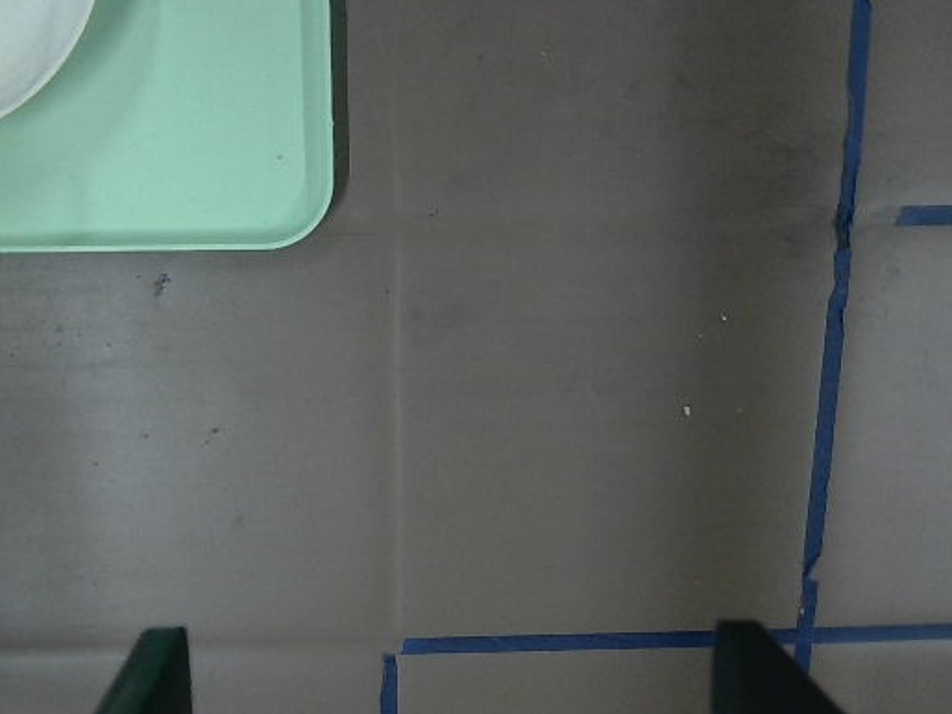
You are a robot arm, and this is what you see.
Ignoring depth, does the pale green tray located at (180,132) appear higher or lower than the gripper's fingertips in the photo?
The pale green tray located at (180,132) is higher in the photo.

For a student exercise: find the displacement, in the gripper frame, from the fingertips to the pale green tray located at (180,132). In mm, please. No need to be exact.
Roughly 114mm to the left, 131mm up and 274mm forward.

